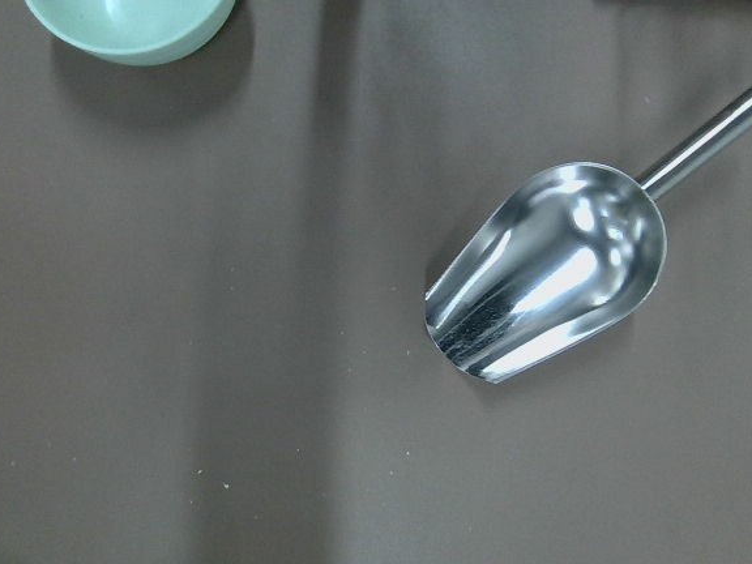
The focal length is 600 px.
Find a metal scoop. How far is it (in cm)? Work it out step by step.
Pixel: (565, 260)
Edges: (564, 164), (661, 268)
Apparent size = √((661 - 564)² + (268 - 164)²) = 142 px
Actual size ≈ 8.0 cm
Distance from the camera = focal length · actual size / apparent size = 600 · 8.0 / 142 = 33.8 cm
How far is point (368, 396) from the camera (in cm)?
38.2
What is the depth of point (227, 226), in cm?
39.0
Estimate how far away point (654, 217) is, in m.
0.339
